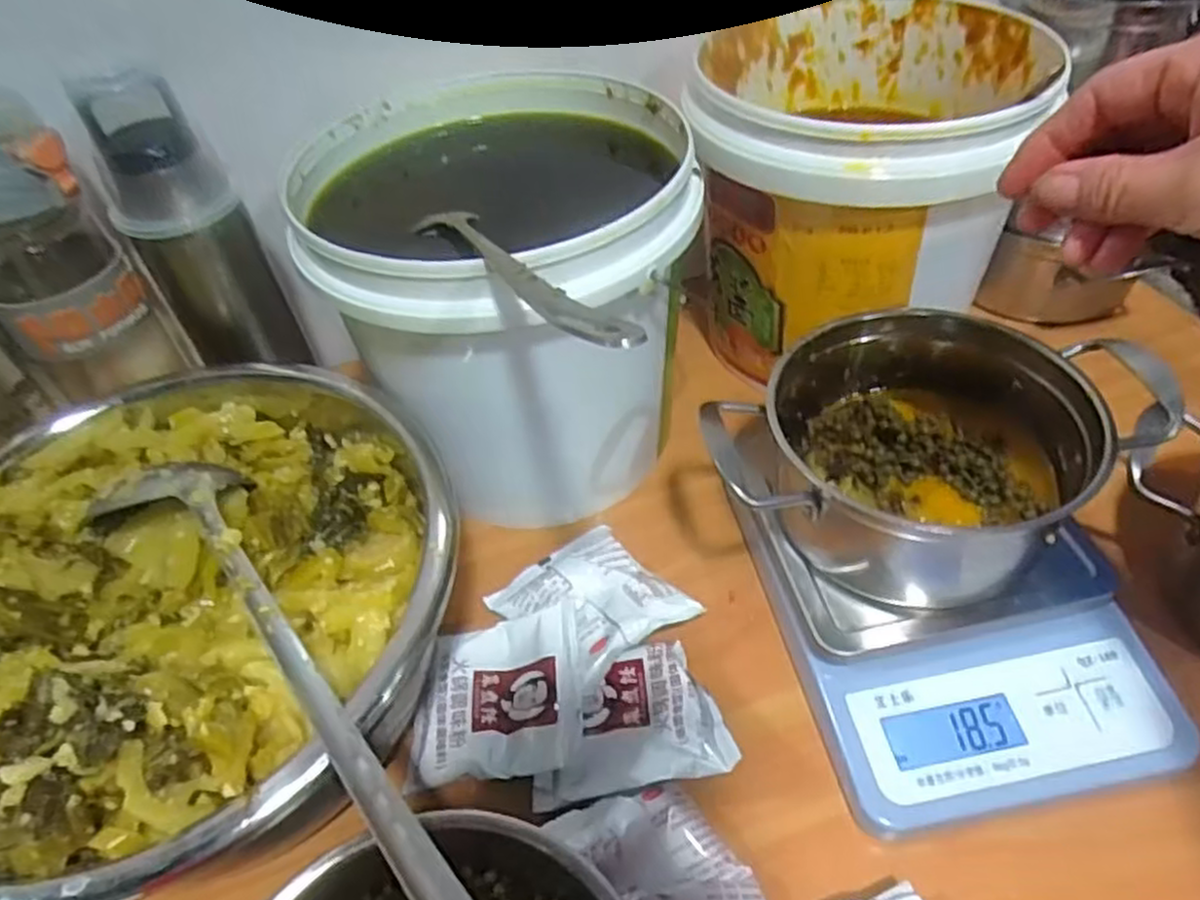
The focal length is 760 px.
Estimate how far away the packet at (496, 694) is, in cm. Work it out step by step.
Opposite edges: (502, 621), (502, 780)
Physical size ≈ 7.9 cm
Apparent size = 780 − 621 = 159 px
Distance from the camera = focal length × physical size / apparent size = 760 × 7.9 / 159 = 37.8 cm
